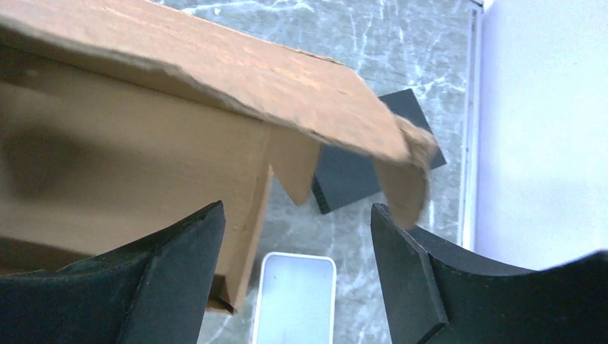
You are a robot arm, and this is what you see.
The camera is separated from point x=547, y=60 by 15 inches.
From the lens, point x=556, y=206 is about 13 inches away.
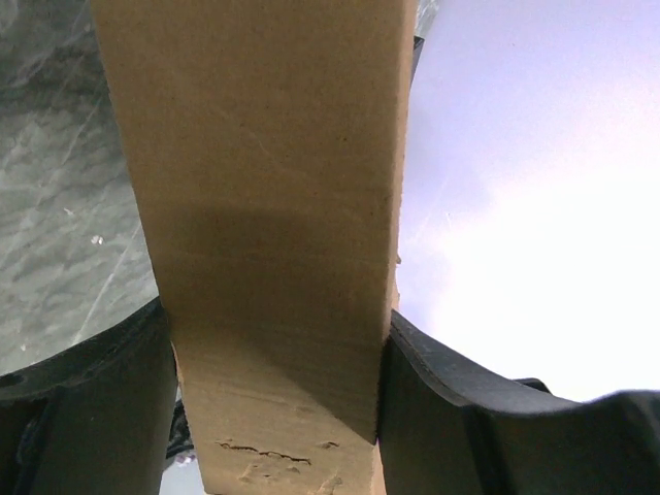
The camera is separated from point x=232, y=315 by 5 inches.
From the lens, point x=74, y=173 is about 8 inches away.
